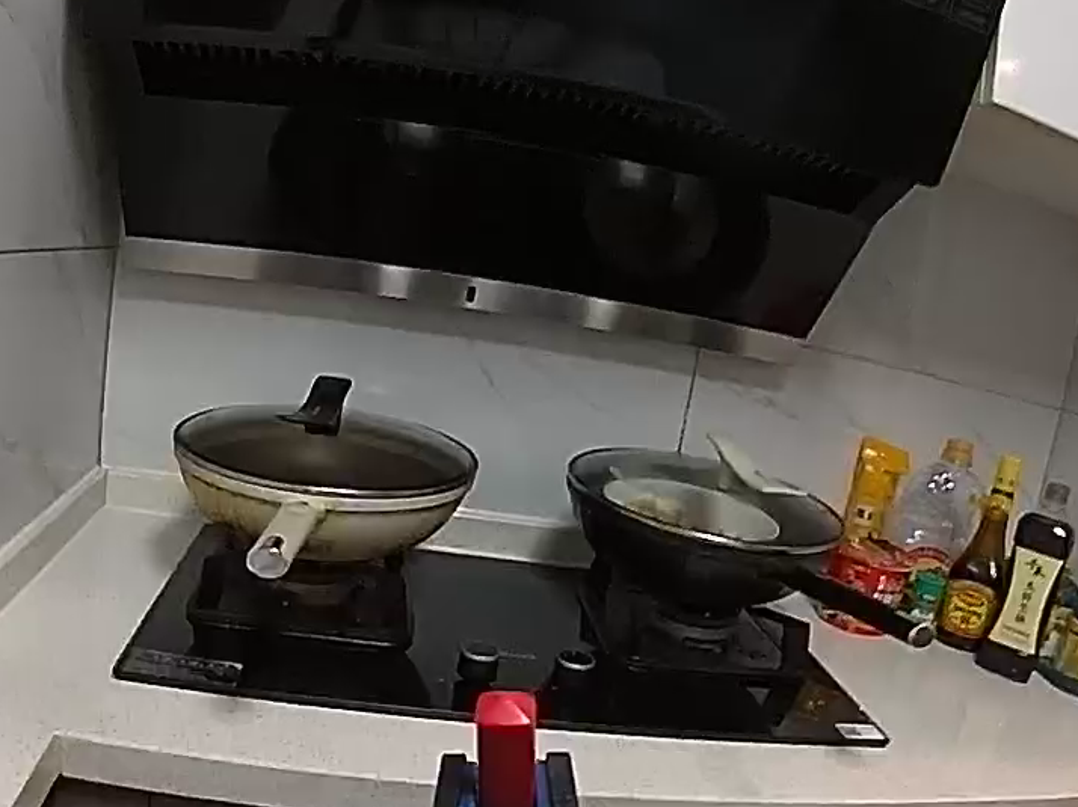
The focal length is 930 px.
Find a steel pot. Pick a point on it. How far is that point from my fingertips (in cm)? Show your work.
Where the fingertips would meet: at (503, 779), depth ≈ 13.1 cm
Steel pot: at (322, 480), depth ≈ 87.4 cm
Forward = object depth − fingertip depth = 87.4 − 13.1 = 74.3 cm
Right of the fingertips ≈ -17.4 cm
Down from the fingertips ≈ -8.9 cm
Straight-line distance = √(forward² + right² + down²) = √(74.3² + (-17.4)² + (-8.9)²) = 76.8 cm
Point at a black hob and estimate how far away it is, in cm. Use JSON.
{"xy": [423, 629], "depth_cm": 97.5}
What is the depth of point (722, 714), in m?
0.89
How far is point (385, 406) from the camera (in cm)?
120.9
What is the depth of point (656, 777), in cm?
77.0
